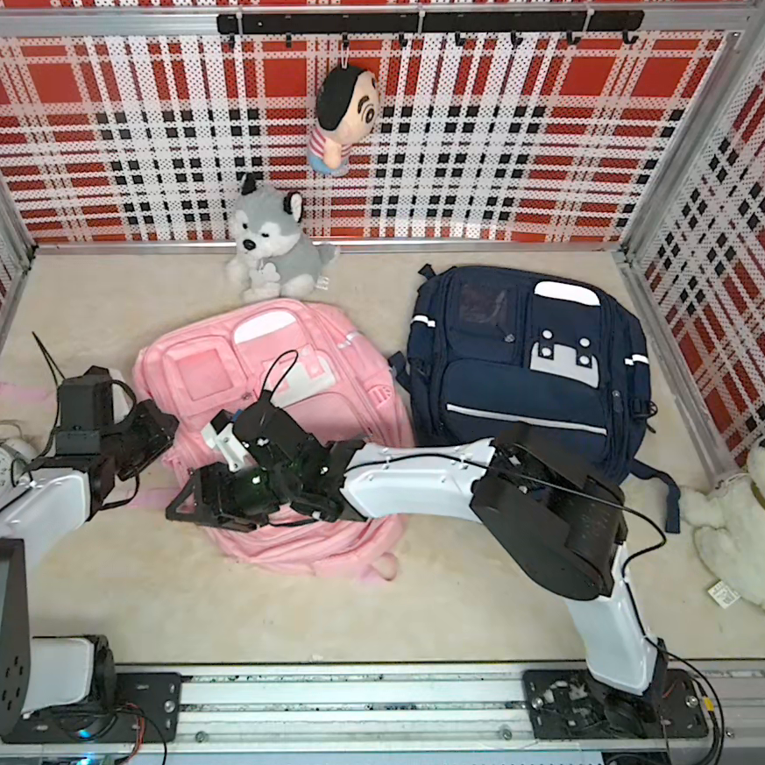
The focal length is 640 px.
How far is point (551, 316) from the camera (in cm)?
107.4
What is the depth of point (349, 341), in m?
1.039
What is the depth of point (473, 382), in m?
0.986
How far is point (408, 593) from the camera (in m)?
0.845
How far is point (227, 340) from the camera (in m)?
1.009
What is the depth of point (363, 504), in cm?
65.8
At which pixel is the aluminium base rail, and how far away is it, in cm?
(445, 706), 76.0 cm
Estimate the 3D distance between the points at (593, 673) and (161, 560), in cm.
53.0
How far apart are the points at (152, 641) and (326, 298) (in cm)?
62.0
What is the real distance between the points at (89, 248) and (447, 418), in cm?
78.0
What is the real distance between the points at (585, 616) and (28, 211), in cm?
110.5
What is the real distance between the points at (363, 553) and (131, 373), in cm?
42.4
